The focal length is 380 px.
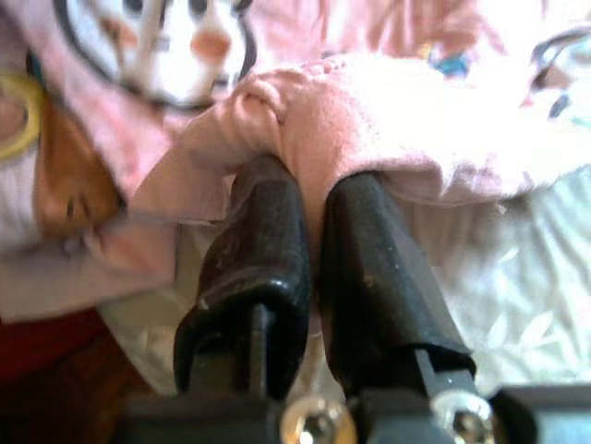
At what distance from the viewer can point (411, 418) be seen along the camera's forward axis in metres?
0.052

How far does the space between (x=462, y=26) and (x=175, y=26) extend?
0.265 meters

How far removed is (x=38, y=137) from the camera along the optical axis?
267mm

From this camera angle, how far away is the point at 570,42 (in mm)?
356

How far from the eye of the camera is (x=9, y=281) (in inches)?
12.38

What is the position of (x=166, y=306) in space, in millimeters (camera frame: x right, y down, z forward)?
(-103, 73, 303)

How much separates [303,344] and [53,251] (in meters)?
0.299

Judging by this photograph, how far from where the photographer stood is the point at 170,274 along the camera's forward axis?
295 millimetres

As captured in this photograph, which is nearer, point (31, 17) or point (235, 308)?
point (235, 308)

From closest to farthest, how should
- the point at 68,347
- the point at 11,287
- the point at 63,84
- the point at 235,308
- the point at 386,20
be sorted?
the point at 235,308, the point at 63,84, the point at 11,287, the point at 386,20, the point at 68,347

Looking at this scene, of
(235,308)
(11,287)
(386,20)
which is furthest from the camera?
(386,20)

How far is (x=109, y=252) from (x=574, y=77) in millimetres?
453

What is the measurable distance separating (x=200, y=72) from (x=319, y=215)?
0.858 feet

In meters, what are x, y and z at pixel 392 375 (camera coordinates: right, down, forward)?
(0.020, 0.030, 0.070)

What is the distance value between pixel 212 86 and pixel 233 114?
8.45 inches

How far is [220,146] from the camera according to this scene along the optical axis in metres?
0.100

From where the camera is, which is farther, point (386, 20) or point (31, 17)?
point (386, 20)

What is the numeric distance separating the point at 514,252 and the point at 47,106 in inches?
14.97

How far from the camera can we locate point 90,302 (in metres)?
0.316

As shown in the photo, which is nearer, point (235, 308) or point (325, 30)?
point (235, 308)

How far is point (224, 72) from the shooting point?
293 millimetres

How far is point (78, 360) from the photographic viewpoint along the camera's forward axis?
0.810m

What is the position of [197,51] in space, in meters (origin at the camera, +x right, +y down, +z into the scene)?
(-0.075, -0.133, 0.291)
